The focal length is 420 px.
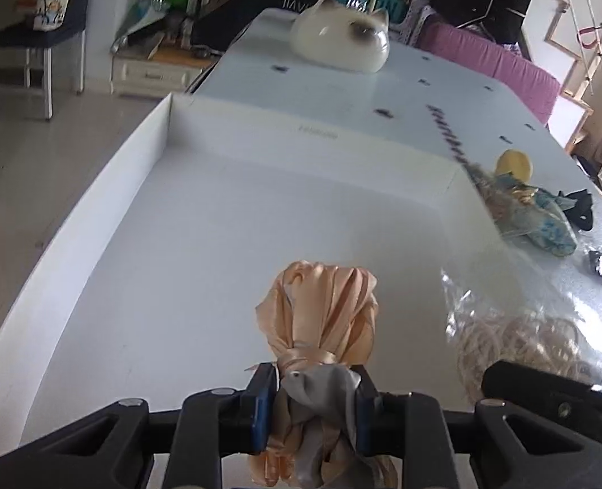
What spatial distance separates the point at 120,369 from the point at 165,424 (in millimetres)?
124

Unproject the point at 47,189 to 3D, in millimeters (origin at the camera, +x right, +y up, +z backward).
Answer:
(-956, 223, -1383)

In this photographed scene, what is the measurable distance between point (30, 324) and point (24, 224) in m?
1.359

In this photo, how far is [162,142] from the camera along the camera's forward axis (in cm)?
34.3

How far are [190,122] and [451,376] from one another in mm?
289

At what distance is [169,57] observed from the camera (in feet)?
6.374

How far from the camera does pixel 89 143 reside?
1.648 meters

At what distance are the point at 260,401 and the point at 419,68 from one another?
0.919 metres

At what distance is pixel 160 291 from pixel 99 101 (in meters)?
2.100

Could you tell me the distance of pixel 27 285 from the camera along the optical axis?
0.514ft

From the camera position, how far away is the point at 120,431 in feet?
0.251

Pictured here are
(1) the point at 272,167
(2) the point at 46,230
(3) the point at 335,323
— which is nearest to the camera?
(3) the point at 335,323

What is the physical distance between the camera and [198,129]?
1.163ft

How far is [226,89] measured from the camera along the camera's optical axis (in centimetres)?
50.1

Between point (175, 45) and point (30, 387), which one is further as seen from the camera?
point (175, 45)

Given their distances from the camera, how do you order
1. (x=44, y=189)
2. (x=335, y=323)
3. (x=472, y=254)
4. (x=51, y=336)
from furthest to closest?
(x=44, y=189)
(x=472, y=254)
(x=51, y=336)
(x=335, y=323)

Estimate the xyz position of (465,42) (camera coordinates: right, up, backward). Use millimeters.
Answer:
(738, 935, -1667)

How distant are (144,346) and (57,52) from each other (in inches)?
90.34

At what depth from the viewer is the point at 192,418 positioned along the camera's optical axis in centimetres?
8.4

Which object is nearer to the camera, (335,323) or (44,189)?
(335,323)

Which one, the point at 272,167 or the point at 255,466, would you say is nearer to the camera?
the point at 255,466

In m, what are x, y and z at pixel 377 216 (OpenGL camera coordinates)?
(0.065, 0.024, -0.355)

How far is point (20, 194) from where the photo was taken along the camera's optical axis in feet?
4.361
